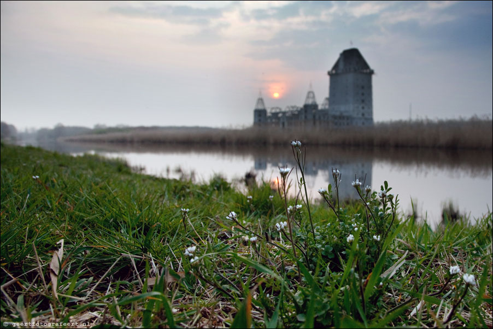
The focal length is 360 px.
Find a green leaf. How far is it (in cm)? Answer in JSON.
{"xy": [375, 275], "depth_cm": 38.5}
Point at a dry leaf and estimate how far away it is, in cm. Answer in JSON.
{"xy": [56, 267], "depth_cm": 42.5}
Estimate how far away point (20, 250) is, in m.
0.429
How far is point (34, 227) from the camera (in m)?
0.463
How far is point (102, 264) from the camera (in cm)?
44.8
